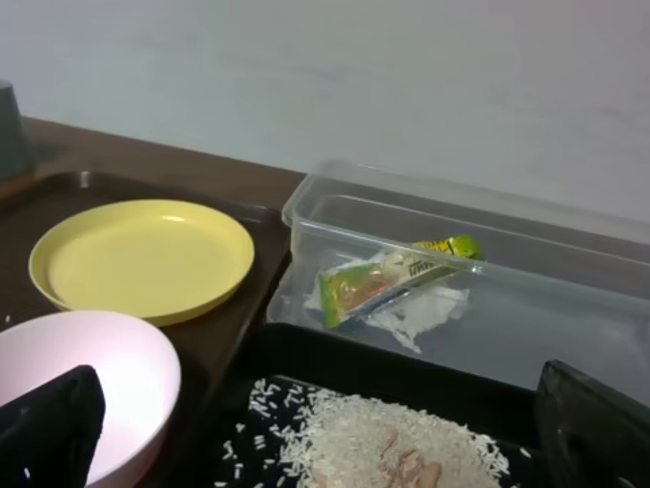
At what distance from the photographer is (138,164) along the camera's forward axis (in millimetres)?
580

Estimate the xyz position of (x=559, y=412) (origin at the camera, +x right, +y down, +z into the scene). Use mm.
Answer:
(44, 31, 83)

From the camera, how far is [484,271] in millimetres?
314

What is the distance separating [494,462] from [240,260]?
252mm

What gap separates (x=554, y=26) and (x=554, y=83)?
6.0 centimetres

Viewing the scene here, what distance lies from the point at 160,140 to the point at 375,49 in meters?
0.340

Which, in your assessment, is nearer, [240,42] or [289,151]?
[240,42]

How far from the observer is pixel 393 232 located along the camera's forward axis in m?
0.394

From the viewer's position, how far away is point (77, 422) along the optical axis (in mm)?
86

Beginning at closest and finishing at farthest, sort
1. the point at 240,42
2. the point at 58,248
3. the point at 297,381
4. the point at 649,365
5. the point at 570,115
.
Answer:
the point at 297,381 < the point at 649,365 < the point at 58,248 < the point at 570,115 < the point at 240,42

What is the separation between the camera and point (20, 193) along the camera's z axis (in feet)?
1.491

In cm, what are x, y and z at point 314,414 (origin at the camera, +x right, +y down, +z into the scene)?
(-0.7, 10.8, 27.9)

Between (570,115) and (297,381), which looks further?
(570,115)

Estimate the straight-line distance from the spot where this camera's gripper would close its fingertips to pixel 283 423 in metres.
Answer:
0.193

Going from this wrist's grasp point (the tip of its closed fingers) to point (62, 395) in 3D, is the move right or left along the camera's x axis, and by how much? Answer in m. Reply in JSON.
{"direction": "left", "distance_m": 0.047}

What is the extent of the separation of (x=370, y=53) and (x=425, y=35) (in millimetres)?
66

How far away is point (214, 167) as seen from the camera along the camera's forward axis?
602 millimetres

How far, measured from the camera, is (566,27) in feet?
1.564

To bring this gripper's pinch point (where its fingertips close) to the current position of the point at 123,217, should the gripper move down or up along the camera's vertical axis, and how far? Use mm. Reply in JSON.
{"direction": "up", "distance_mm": 61}

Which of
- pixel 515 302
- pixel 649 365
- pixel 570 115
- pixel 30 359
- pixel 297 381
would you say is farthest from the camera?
pixel 570 115

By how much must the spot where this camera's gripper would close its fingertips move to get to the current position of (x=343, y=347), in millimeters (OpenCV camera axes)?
(15, 35, 199)

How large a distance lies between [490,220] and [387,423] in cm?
20.5

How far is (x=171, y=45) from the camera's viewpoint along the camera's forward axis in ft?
1.898

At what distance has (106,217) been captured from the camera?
16.94 inches

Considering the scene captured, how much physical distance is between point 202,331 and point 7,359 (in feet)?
0.407

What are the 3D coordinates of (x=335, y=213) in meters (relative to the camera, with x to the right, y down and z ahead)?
(0.009, -0.027, 0.385)

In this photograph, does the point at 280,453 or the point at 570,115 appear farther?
the point at 570,115
